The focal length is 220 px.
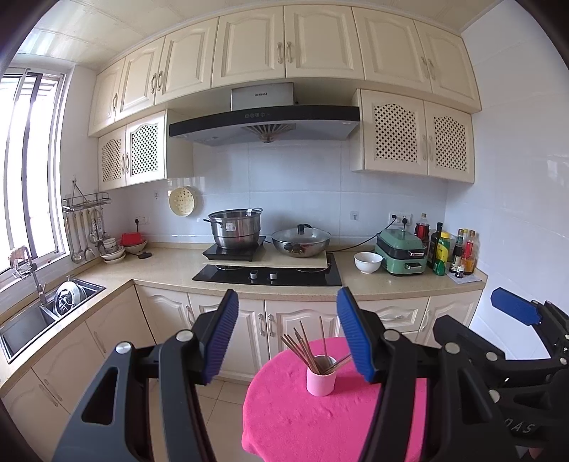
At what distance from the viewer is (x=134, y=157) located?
1.105m

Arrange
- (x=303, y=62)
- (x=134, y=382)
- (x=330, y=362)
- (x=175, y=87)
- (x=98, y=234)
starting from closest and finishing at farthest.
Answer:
(x=134, y=382), (x=330, y=362), (x=303, y=62), (x=175, y=87), (x=98, y=234)

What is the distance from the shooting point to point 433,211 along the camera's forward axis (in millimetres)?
1303

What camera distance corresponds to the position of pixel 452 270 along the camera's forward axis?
984 millimetres

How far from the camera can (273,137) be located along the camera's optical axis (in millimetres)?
1120

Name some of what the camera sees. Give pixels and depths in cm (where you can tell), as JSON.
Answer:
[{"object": "pink cup", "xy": [321, 382], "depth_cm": 47.9}, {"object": "sink", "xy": [42, 316]}, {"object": "pink cloth", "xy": [292, 419], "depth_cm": 42.6}]

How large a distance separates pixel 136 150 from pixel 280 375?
1.474 metres

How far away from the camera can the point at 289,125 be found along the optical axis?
3.257 ft

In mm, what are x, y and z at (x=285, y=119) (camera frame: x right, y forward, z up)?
(-6, 810, 489)

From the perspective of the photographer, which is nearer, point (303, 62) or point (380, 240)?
point (303, 62)

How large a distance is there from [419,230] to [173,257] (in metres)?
1.630

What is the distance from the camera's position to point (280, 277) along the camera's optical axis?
1.084 meters

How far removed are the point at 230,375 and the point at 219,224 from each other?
95.3cm

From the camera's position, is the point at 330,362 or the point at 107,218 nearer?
the point at 330,362

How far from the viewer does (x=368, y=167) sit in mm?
992

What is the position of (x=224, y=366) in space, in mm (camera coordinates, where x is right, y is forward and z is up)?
(-386, 1153, -799)

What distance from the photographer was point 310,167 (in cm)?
133.1

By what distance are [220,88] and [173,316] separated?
1.251m
